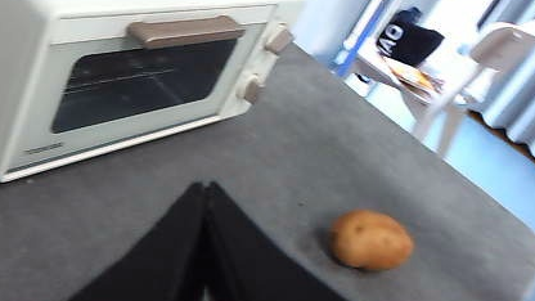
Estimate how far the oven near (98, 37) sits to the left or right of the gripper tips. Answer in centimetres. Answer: 8.7 to the left
